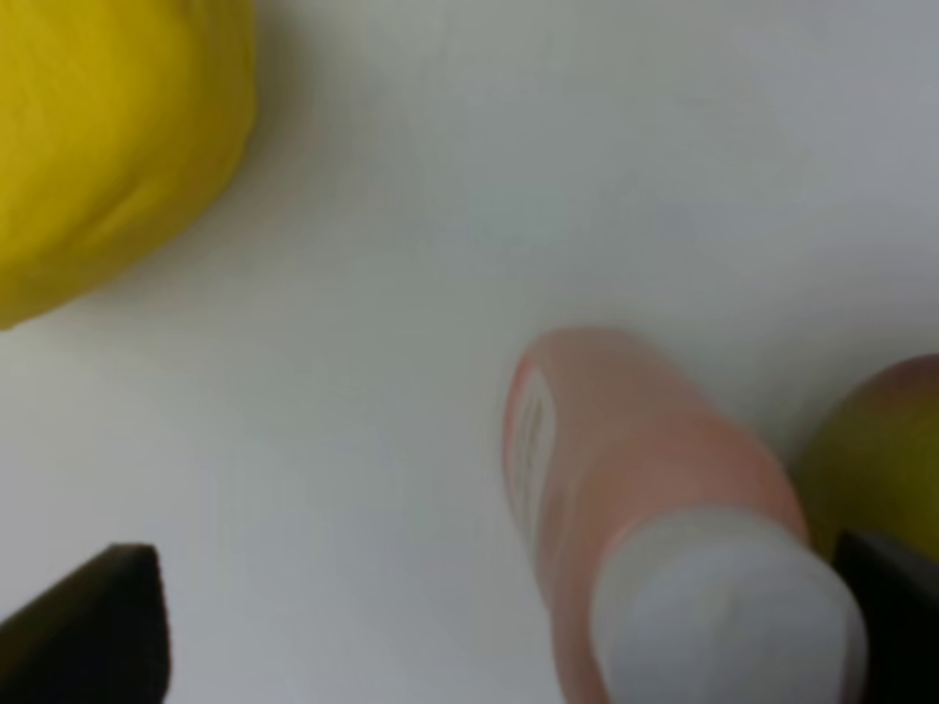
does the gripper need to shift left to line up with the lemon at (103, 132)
Yep.

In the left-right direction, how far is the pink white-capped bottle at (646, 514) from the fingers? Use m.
Right 0.018 metres.

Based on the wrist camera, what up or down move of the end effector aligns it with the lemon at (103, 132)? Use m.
Up 0.055 metres.

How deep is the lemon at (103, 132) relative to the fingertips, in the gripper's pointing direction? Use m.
Approx. 0.034 metres.

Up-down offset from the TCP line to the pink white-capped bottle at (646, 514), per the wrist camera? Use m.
Up 0.013 metres.

